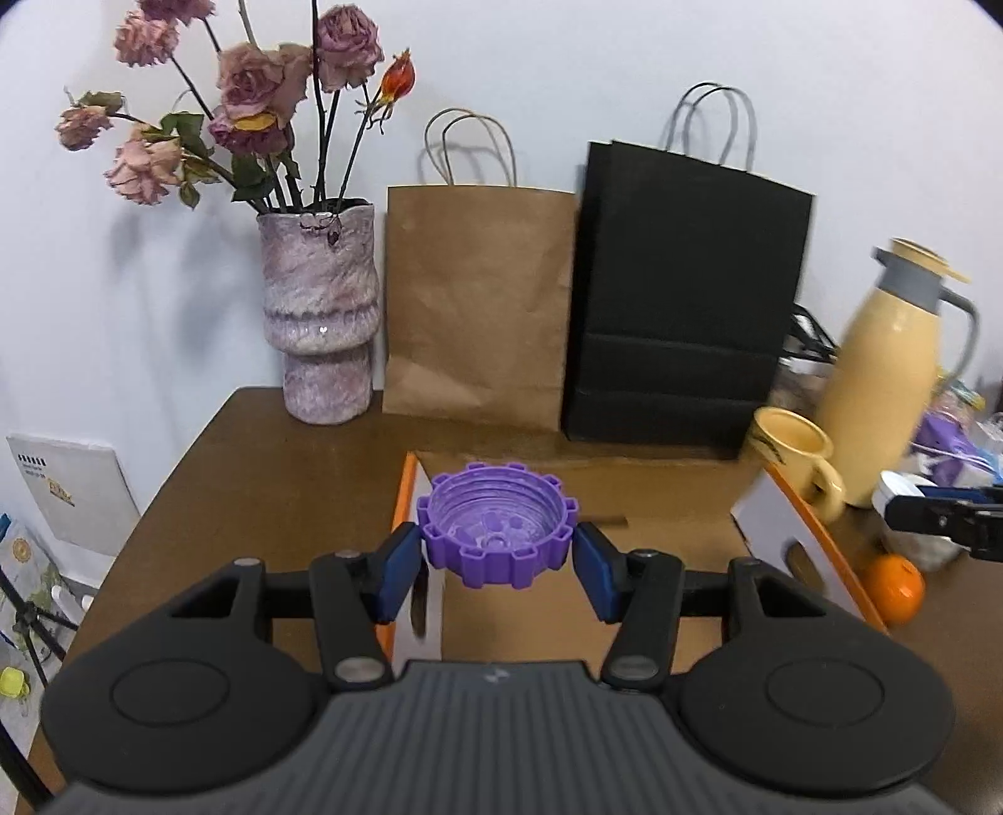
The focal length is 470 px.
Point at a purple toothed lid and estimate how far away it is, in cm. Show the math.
Location: (493, 525)
Edge pixels: (419, 525), (573, 525)
Span in the image = 573 − 419 = 154 px
True span ≈ 4.8 cm
Distance from the camera = focal length × true span / span in the image = 470 × 4.8 / 154 = 14.6 cm
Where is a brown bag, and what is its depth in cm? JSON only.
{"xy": [478, 261], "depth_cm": 48.0}
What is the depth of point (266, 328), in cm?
45.7
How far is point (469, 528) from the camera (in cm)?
15.3
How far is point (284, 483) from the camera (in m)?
0.425
